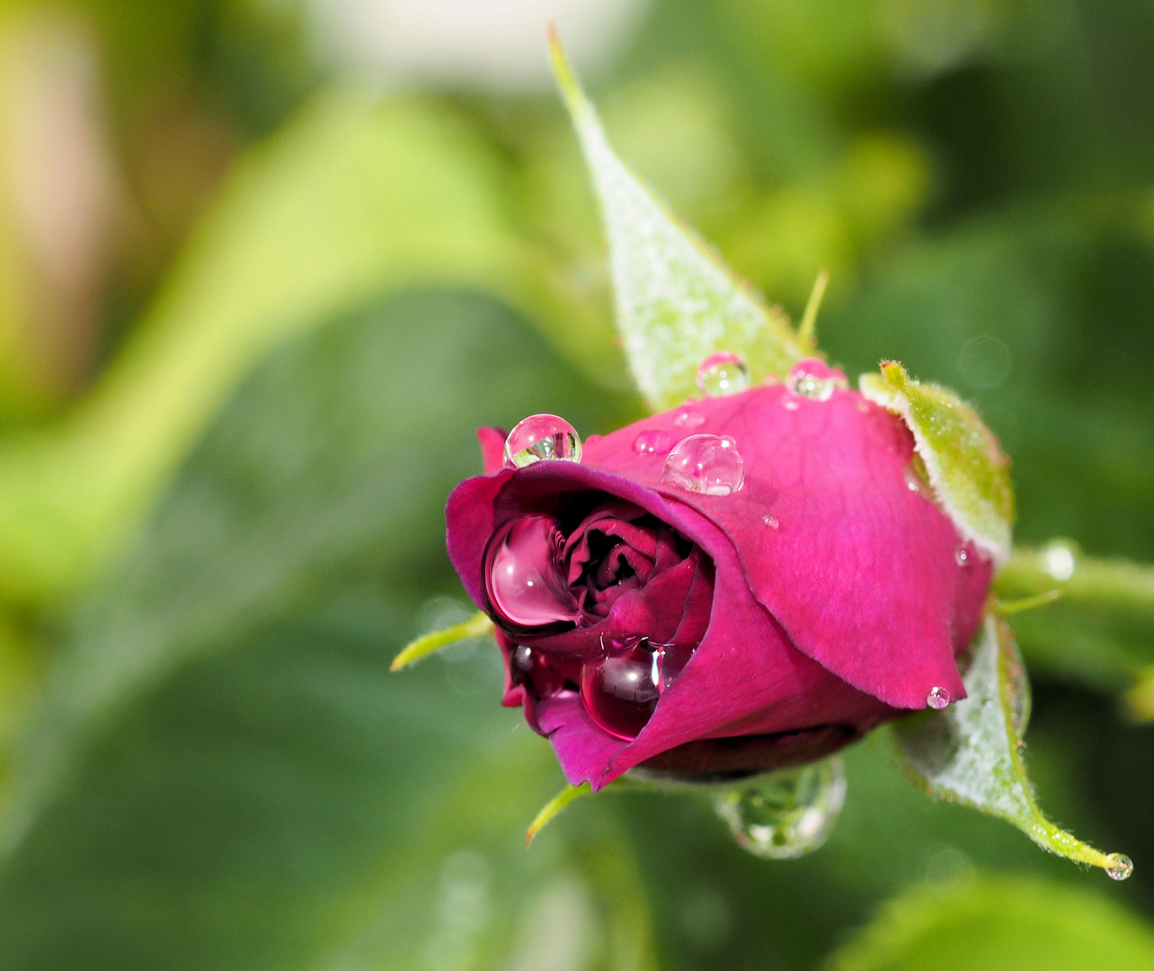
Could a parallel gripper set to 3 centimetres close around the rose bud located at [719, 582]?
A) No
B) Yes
B
